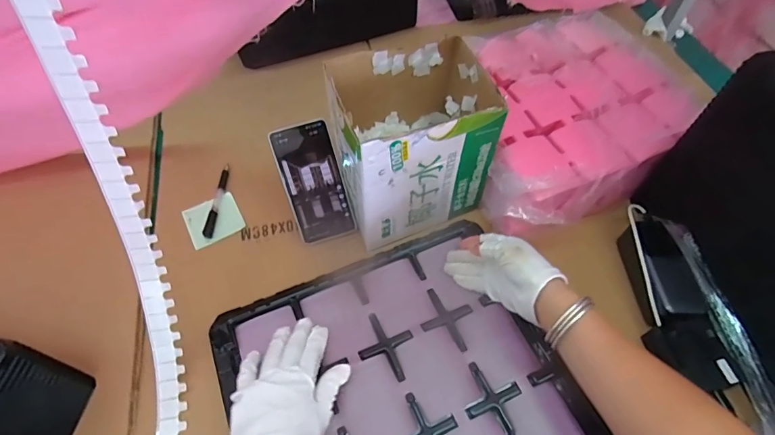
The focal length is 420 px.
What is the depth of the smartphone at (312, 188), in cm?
57.6
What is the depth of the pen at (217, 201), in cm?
64.3
